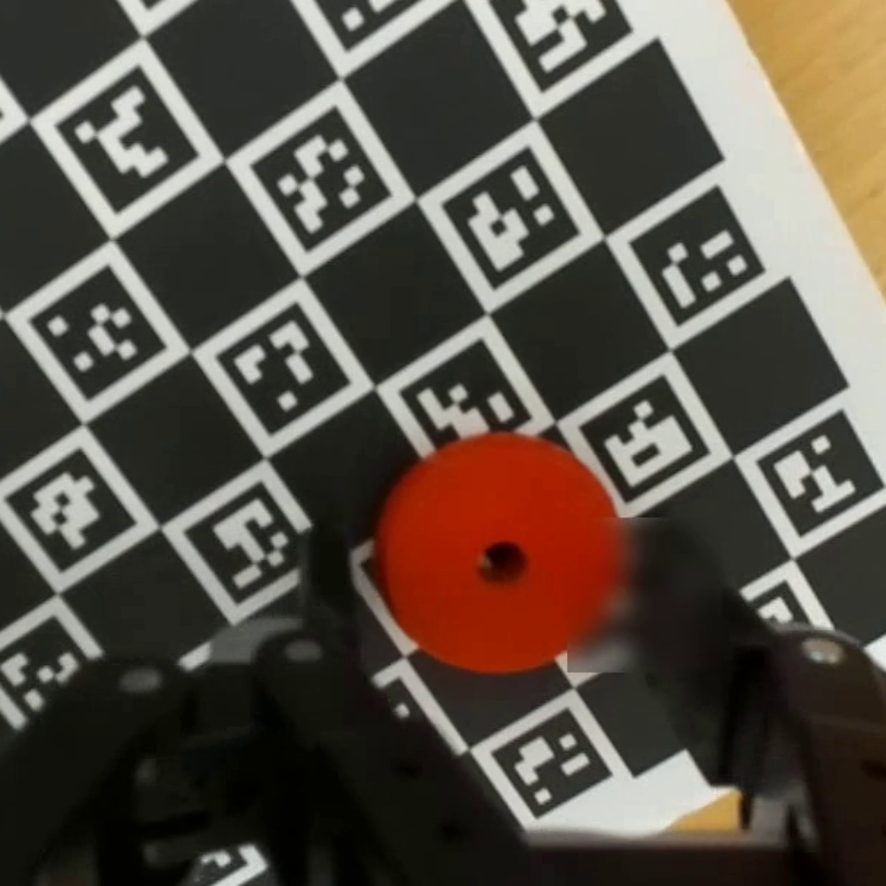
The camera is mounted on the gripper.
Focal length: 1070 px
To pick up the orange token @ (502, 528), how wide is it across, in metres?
0.036m, roughly.
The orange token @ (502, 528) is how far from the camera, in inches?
Approximately 6.2in.
